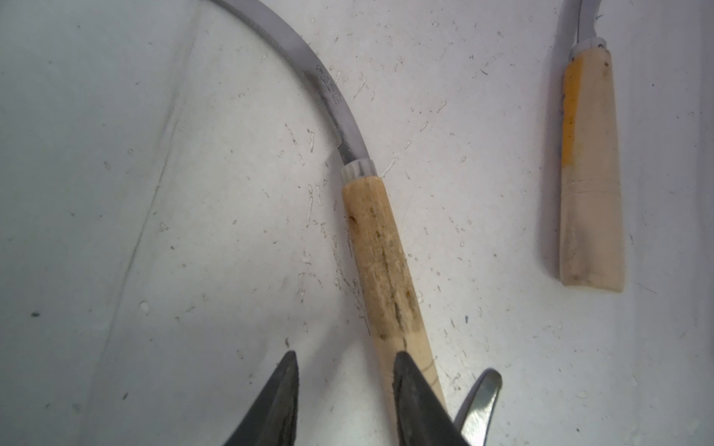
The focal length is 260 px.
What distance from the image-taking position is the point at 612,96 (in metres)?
0.141

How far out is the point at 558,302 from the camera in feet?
0.459

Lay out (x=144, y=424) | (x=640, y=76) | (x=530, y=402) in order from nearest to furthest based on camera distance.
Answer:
1. (x=144, y=424)
2. (x=530, y=402)
3. (x=640, y=76)

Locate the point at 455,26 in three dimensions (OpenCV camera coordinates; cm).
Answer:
(6.0, -11.4, 15.8)

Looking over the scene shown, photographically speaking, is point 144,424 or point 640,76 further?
point 640,76

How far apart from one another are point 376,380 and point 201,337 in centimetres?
8.1

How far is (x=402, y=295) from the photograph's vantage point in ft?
0.356

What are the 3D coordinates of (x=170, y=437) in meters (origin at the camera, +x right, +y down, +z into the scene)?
(-0.077, 0.083, 0.105)

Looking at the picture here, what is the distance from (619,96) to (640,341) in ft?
0.462

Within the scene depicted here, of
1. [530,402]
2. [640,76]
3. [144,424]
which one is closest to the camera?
[144,424]

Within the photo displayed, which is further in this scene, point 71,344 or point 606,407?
point 606,407

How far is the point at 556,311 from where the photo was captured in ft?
0.456

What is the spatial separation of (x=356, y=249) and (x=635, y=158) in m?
0.187

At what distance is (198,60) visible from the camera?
13.1cm

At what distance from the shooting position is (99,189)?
11.4 centimetres

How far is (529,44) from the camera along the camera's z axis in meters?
0.164

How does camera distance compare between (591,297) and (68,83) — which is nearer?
(68,83)

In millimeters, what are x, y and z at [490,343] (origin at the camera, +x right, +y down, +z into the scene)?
(67, 57, 131)

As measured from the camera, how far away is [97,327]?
4.19 inches

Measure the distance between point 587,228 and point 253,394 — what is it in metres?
0.172

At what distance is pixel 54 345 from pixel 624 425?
26.9 centimetres

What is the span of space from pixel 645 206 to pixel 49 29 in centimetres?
33.7

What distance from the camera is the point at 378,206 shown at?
11.6cm
